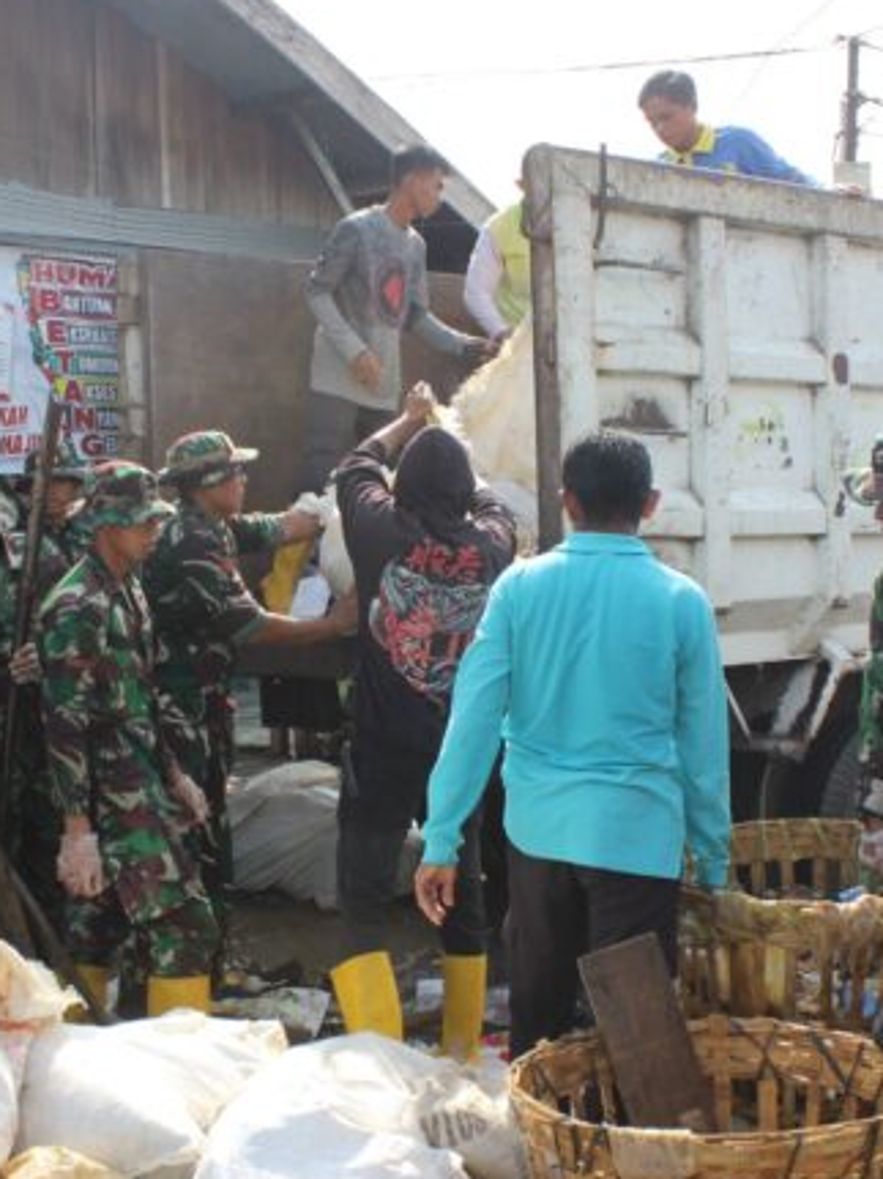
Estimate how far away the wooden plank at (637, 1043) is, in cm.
286.9
